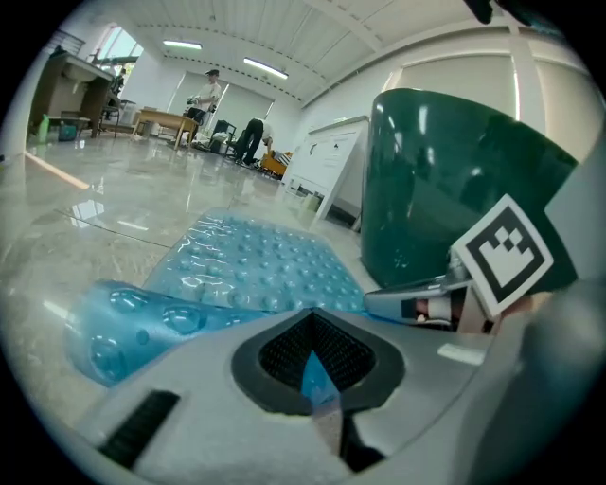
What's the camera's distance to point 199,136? ~307.5 centimetres.
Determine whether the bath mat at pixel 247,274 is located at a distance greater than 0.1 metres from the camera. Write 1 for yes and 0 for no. 1
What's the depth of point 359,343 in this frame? ~6.3 centimetres.
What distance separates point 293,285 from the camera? ~24.1 centimetres.
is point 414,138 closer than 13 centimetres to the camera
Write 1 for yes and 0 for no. 0
